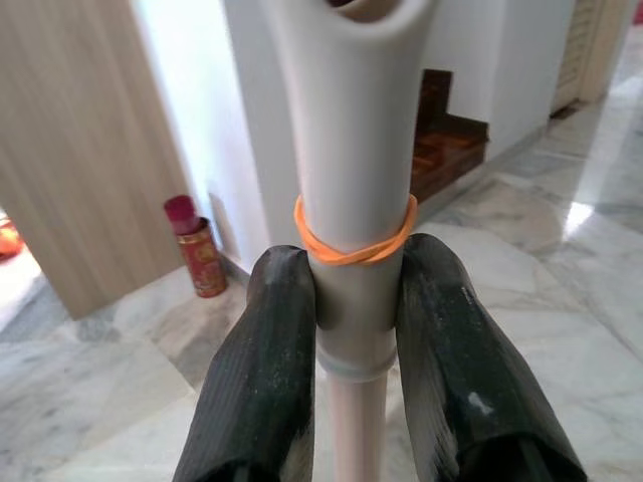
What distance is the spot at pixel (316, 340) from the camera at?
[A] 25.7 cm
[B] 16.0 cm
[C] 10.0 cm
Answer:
[C]
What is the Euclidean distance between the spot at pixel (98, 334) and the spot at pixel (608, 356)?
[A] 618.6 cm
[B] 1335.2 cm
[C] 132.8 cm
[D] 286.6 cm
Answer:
[C]
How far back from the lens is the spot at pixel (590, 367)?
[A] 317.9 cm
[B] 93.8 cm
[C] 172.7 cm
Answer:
[B]
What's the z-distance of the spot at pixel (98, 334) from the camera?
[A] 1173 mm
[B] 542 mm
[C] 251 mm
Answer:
[A]
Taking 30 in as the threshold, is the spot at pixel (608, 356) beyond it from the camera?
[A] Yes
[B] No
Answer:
[A]
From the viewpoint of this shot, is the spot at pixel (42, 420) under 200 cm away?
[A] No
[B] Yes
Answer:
[B]
